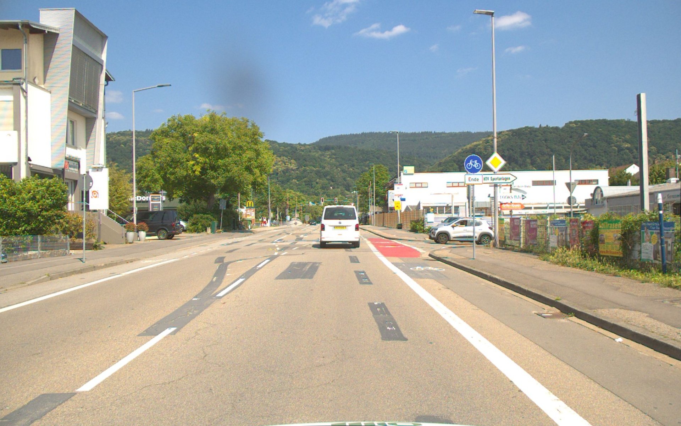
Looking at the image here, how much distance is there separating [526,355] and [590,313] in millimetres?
2698

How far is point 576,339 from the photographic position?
7356 millimetres

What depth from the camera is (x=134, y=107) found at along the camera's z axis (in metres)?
36.8

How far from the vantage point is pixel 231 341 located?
7306 mm

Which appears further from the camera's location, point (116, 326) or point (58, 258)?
point (58, 258)

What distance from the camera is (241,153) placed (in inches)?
2150

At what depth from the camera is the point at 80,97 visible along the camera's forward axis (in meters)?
34.8

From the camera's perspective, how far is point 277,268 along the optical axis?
17.3 metres

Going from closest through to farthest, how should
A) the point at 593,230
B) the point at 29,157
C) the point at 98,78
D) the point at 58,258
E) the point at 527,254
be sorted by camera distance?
1. the point at 593,230
2. the point at 527,254
3. the point at 58,258
4. the point at 29,157
5. the point at 98,78

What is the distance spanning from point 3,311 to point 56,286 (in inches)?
180

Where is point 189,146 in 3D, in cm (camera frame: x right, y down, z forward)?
(-1660, -640, 6069)

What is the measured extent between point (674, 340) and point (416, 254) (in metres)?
17.0

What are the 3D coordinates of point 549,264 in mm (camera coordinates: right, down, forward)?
(5574, 1427, 15706)

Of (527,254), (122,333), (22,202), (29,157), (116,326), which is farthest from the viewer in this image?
(29,157)

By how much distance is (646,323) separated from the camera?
25.1 ft

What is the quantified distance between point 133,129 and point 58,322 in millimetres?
29727

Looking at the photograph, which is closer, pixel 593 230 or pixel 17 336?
pixel 17 336

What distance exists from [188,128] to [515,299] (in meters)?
48.7

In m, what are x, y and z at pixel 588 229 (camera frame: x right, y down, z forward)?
(6.54, 0.50, 15.46)

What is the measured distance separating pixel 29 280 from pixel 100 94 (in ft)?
81.7

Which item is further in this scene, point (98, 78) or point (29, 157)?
point (98, 78)

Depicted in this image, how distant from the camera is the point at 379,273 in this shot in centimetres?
1561

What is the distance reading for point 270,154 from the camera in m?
61.2
